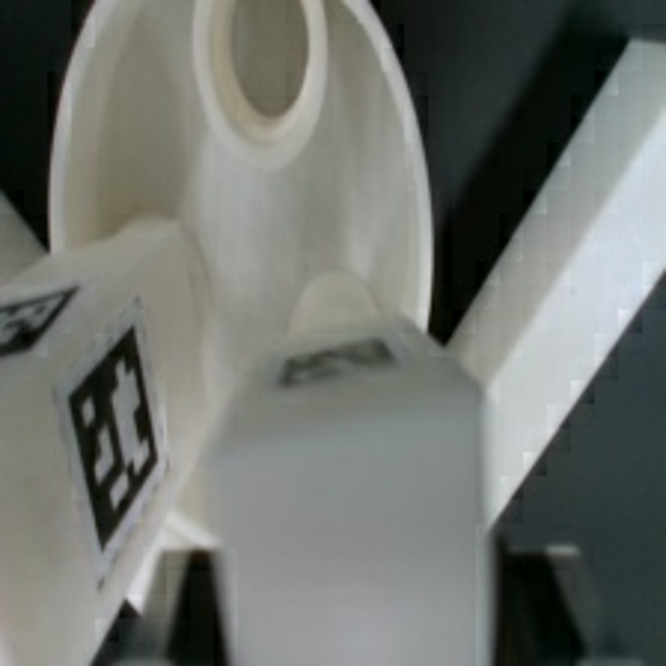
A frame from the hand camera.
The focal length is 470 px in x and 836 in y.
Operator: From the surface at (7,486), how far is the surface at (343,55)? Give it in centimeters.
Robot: 9.7cm
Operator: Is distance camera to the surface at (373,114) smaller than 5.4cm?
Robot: no
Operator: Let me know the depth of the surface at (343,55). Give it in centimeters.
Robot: 13.1cm
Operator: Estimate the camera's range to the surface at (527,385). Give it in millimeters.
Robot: 130mm
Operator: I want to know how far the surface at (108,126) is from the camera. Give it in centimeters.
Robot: 12.8cm
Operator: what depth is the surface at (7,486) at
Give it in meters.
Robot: 0.072m
